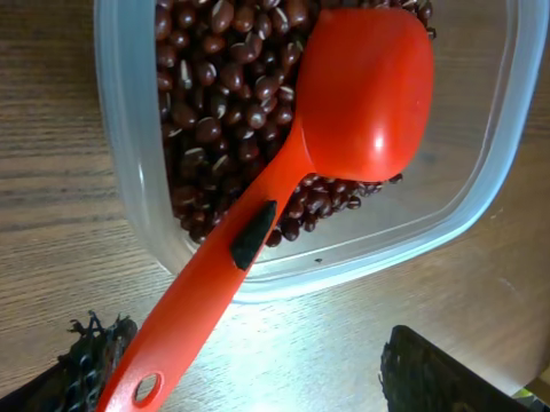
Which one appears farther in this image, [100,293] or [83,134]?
[100,293]

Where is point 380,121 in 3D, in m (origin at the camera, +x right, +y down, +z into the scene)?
(0.031, -0.025, 0.109)

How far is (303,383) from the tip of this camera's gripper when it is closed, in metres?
0.195

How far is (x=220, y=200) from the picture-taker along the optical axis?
112 mm

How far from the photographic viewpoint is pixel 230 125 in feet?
0.345

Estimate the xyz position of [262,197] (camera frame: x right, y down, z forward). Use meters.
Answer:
(-0.003, -0.002, 0.105)

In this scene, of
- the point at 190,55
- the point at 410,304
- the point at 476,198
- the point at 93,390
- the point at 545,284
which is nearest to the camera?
the point at 93,390

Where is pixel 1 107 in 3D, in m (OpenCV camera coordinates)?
(-0.095, -0.034, 0.125)

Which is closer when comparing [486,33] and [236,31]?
[236,31]

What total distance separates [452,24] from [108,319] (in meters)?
0.252

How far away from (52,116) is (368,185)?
5.05 inches

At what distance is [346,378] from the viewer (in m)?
0.291

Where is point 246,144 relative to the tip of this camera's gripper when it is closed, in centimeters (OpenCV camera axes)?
(-0.6, -5.2, 1.2)

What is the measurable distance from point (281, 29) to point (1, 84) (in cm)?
9.7

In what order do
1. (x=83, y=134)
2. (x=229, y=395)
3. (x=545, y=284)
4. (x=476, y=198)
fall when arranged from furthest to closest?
(x=545, y=284)
(x=229, y=395)
(x=476, y=198)
(x=83, y=134)

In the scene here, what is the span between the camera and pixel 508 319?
0.424 meters

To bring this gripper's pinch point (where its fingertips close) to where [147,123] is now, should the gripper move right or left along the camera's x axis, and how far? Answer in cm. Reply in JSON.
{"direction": "left", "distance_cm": 2.6}

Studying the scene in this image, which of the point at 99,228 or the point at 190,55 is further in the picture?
the point at 99,228

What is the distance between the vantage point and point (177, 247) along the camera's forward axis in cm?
9.5

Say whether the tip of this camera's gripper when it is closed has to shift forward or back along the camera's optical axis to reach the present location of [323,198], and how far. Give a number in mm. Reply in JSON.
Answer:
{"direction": "forward", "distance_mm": 47}

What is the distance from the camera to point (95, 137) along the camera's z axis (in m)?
0.144

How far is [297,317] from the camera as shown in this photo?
23.9cm

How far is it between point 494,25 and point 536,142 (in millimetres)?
132

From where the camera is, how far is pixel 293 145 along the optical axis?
115 mm

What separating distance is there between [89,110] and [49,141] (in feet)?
0.061

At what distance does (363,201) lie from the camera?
17.5 cm
